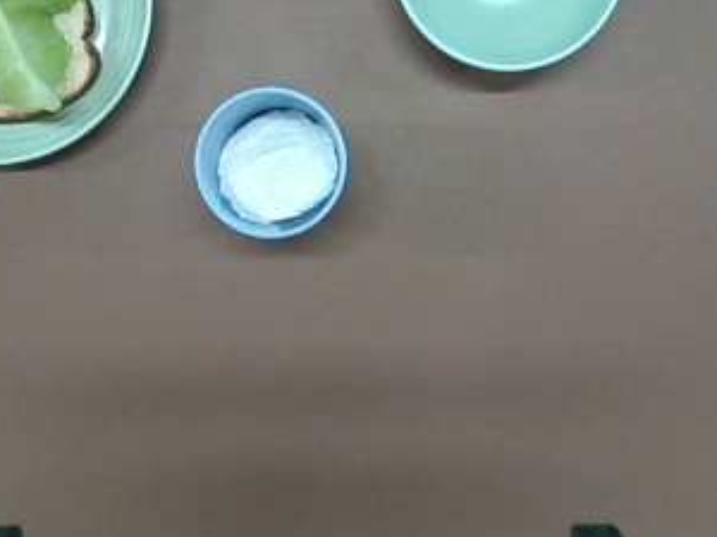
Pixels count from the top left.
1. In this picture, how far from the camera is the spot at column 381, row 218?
0.587 meters
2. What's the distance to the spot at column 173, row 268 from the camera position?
0.590 meters
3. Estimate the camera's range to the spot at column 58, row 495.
0.603 meters
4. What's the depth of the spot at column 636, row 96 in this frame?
0.580 meters
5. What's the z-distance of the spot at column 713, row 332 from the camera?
0.593 meters
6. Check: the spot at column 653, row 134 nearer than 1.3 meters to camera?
yes
